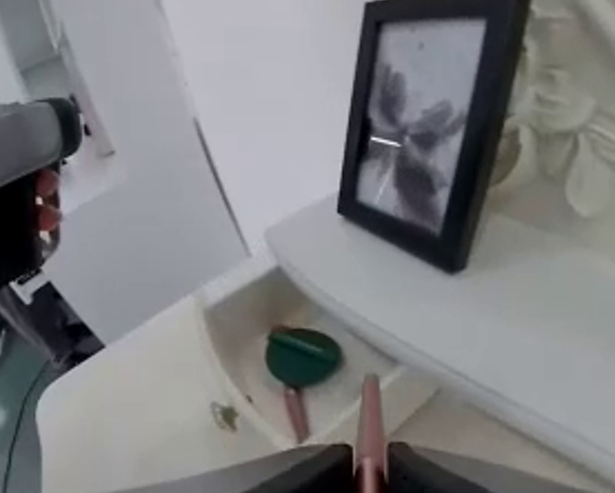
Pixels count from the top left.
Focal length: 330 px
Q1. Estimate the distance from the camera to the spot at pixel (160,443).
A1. 0.250 metres.

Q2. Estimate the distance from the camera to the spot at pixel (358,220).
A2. 0.249 metres.

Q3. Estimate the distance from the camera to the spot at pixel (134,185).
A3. 0.974 metres.

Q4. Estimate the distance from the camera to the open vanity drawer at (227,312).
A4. 0.262 metres.

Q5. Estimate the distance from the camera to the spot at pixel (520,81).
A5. 0.159 metres.

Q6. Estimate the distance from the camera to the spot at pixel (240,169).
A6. 0.851 metres.

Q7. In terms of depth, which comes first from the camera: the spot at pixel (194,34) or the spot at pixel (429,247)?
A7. The spot at pixel (429,247).

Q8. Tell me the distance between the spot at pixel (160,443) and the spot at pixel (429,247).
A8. 0.265 metres.

